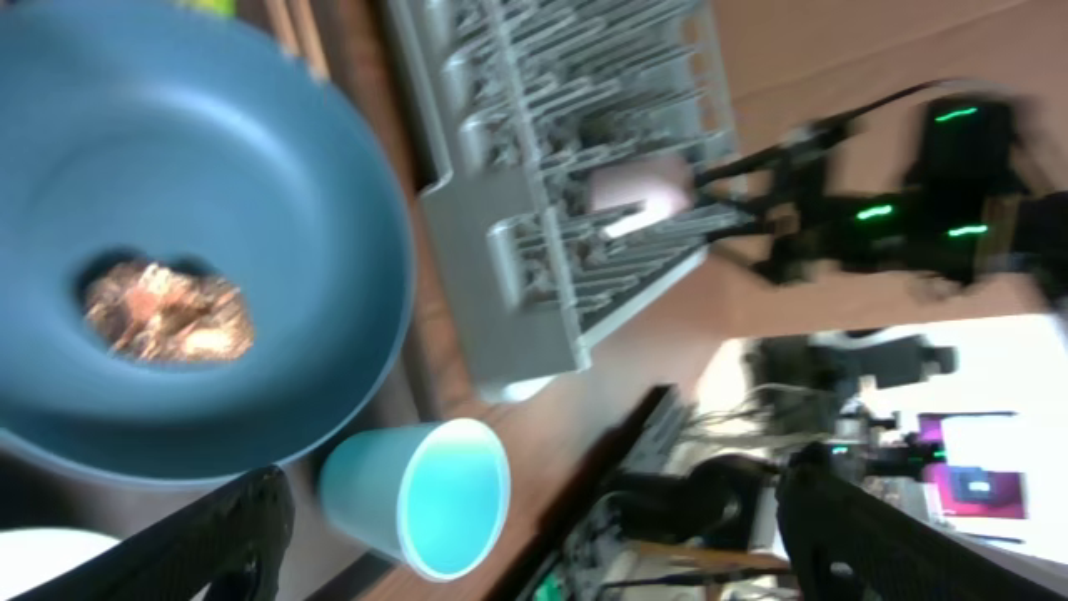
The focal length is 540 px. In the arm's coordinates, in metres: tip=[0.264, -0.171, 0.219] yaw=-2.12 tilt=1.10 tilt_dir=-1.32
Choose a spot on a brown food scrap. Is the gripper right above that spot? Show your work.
Brown food scrap: at (169, 316)
Going straight down, the gripper lands at: (131, 455)
Offset right in the picture ≈ 0.010 m
Offset up in the picture ≈ 0.057 m
Picture right, in the arm's axes = (cos(yaw), sin(yaw)) = (cos(-2.12), sin(-2.12)) = (-0.522, -0.853)
Picture up, in the arm's axes = (-sin(yaw), cos(yaw)) = (0.853, -0.522)
Move = offset right × picture right + offset up × picture up = 0.010 × (-0.522, -0.853) + 0.057 × (0.853, -0.522) = (0.043, -0.038) m
Goal = tip + move = (0.264, -0.171) + (0.043, -0.038) = (0.307, -0.209) m
Length of the move = √(0.043² + (-0.038)²) = 0.057 m
Lined up (within 0.02 m)? 0.057 ≥ 0.02, so no
